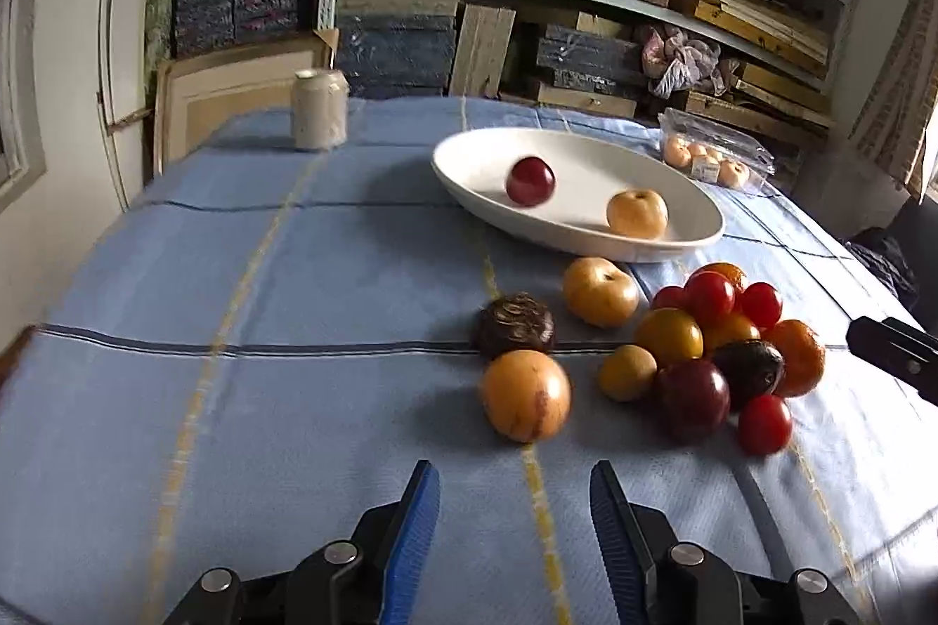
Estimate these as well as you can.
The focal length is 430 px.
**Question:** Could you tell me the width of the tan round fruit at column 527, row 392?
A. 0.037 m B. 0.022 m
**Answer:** A

